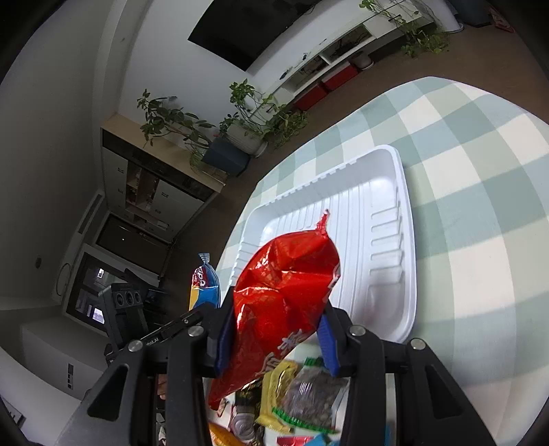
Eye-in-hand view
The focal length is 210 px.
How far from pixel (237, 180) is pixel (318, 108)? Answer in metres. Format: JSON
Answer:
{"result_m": 1.32}
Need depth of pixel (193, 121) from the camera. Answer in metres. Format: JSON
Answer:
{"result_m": 2.10}
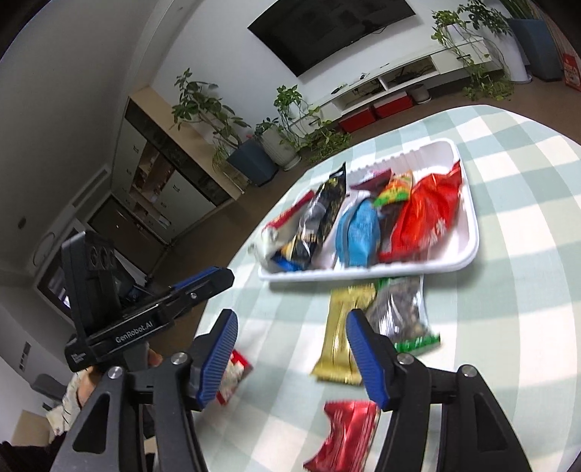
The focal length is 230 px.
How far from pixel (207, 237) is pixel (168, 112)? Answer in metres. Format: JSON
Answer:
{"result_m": 1.77}
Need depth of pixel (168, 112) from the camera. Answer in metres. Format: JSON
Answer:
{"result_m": 2.41}
